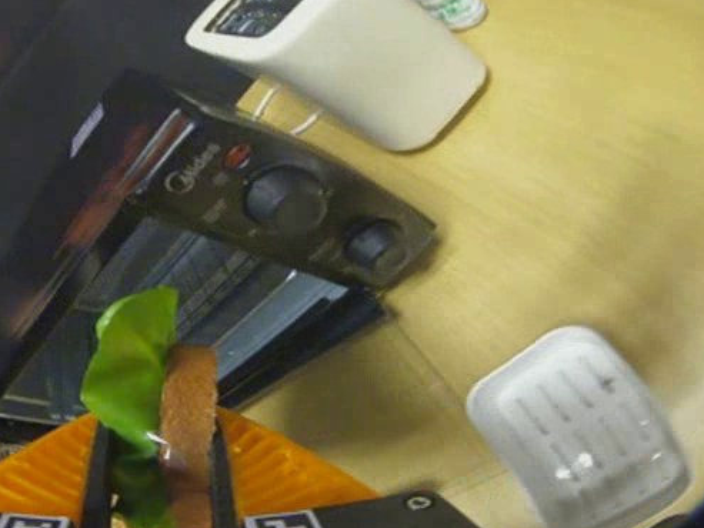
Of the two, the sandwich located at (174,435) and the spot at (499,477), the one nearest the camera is the sandwich located at (174,435).
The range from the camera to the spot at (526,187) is 11.1 inches.
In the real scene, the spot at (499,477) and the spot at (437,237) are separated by 6.8 inches, point to point.
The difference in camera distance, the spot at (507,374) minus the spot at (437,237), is -3.2 inches.
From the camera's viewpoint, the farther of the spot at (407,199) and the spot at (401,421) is the spot at (407,199).
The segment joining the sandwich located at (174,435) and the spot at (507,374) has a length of 6.8 inches.
